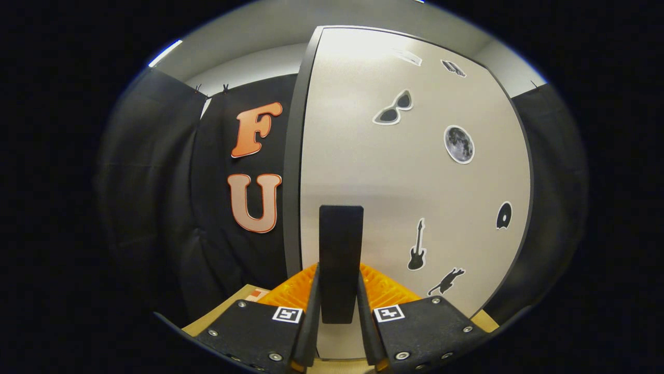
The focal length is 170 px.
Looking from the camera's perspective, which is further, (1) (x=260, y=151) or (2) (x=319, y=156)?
(1) (x=260, y=151)

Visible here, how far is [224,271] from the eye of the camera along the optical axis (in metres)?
0.706

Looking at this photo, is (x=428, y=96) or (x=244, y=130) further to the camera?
(x=244, y=130)

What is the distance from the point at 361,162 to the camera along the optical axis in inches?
5.57

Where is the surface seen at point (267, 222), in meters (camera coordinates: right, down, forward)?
(-0.299, 0.140, 0.683)

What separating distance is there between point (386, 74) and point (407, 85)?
28 mm

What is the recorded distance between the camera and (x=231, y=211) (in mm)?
701

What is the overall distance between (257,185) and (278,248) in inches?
12.96

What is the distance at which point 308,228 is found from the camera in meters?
0.144

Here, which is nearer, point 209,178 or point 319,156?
point 319,156

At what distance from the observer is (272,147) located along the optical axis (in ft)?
2.210

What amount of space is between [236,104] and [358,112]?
3.058ft

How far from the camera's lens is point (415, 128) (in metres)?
0.140

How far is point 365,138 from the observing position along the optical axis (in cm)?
14.1

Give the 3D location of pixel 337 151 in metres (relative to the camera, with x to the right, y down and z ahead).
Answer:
(0.000, -0.042, 0.142)

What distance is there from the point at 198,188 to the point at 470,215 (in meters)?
1.057

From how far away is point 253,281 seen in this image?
71.3cm
